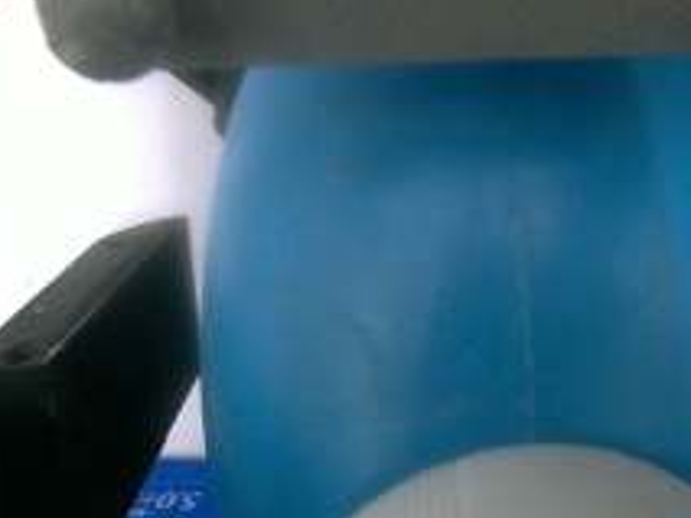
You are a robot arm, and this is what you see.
The point at 34,167 is how far from the camera? Tell me briefly.
About 28 centimetres.
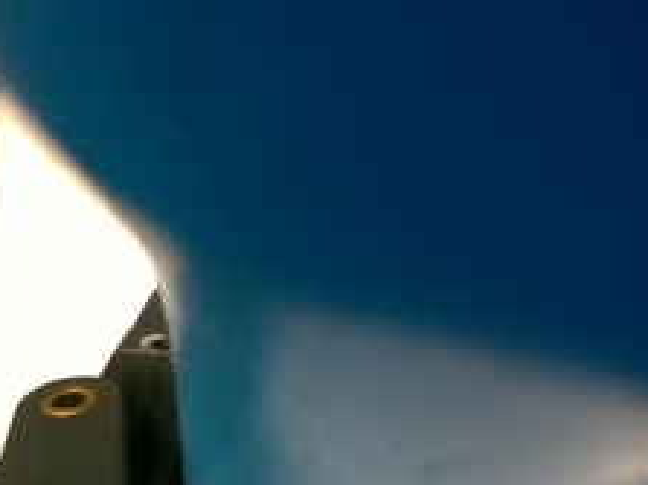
The point at 71,291 is how far from the camera? Tell me briefly.
About 26 centimetres.
